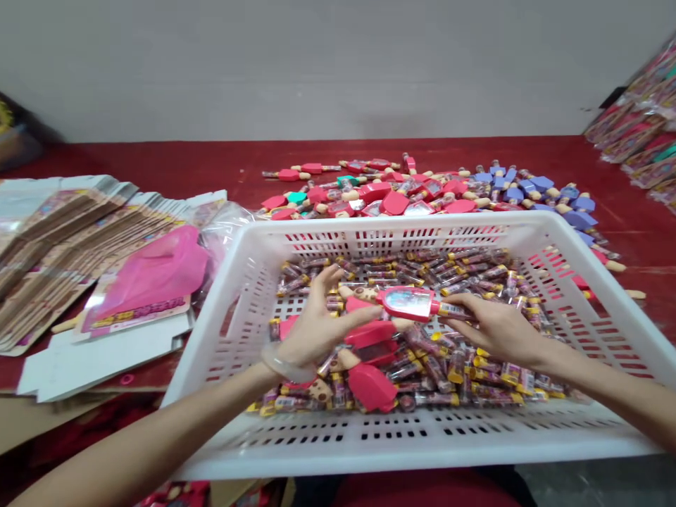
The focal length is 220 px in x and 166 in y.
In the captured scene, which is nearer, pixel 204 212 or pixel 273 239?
pixel 273 239

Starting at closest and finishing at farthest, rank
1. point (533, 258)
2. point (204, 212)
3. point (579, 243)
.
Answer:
point (579, 243) → point (533, 258) → point (204, 212)

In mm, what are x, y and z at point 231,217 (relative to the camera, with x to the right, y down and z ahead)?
(-288, -133, 676)

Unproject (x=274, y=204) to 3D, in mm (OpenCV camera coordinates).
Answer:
(-188, -202, 726)

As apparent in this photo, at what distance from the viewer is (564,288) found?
1.122ft

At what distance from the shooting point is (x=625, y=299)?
248 mm

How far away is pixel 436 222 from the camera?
1.351 feet

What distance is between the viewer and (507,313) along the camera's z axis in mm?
217

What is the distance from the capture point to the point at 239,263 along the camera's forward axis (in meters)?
0.402

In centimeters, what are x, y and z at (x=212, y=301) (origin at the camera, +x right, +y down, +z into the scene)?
(-17.5, 9.0, 35.0)

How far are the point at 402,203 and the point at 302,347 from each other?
15.97 inches

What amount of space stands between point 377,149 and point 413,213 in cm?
66.6

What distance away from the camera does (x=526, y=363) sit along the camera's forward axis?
8.11 inches

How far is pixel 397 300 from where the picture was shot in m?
0.302

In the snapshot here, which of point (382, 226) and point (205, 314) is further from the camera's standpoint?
point (382, 226)

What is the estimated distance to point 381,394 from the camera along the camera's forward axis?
31.6cm

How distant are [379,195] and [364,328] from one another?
38.1 cm

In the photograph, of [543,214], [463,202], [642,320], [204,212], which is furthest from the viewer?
[204,212]

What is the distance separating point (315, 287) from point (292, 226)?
0.211m

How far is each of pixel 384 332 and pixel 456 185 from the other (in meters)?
0.523

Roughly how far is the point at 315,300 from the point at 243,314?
20.2 centimetres

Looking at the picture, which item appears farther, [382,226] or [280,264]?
[280,264]

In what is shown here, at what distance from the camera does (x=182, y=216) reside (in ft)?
2.423
